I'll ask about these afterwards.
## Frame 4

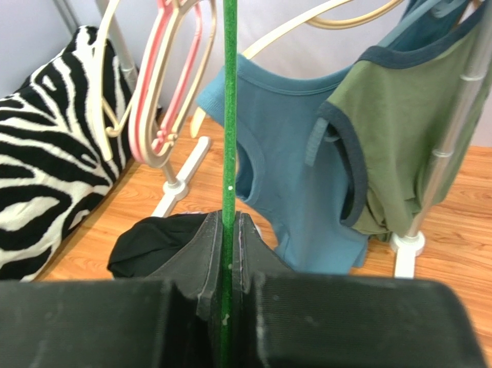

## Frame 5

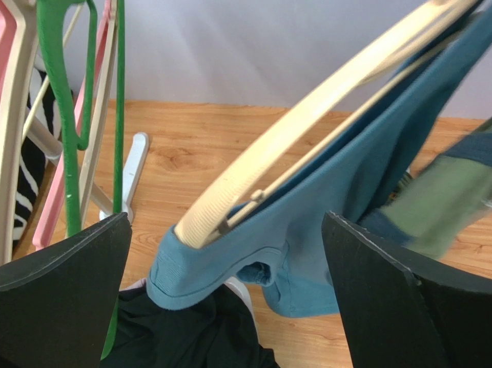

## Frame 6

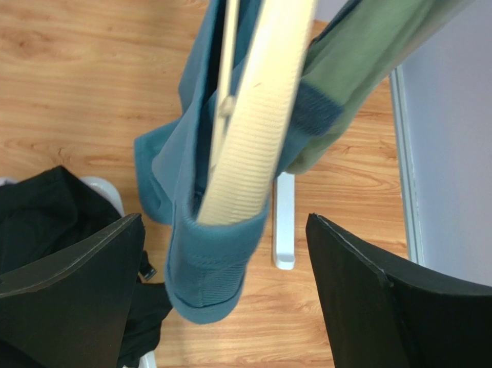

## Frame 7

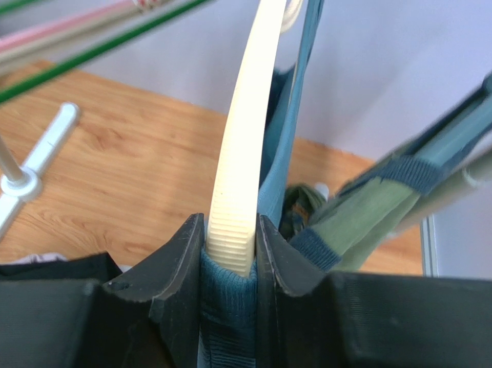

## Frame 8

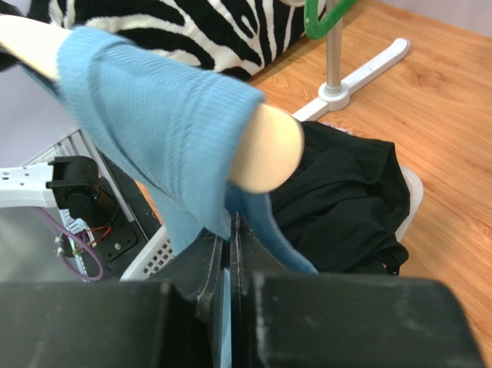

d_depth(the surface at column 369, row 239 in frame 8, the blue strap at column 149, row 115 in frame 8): 24.9 centimetres
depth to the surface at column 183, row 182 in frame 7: 63.5 centimetres
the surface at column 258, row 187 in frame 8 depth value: 10.7 centimetres
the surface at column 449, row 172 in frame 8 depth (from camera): 51.9 centimetres
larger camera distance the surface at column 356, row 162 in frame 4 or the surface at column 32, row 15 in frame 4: the surface at column 32, row 15 in frame 4
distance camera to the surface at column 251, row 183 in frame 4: 48.9 centimetres
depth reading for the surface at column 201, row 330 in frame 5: 40.0 centimetres
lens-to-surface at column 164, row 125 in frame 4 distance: 42.9 centimetres
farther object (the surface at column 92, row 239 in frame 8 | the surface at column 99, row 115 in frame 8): the surface at column 92, row 239 in frame 8
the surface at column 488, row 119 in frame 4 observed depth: 74.5 centimetres
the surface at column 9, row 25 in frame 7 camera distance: 63.6 centimetres
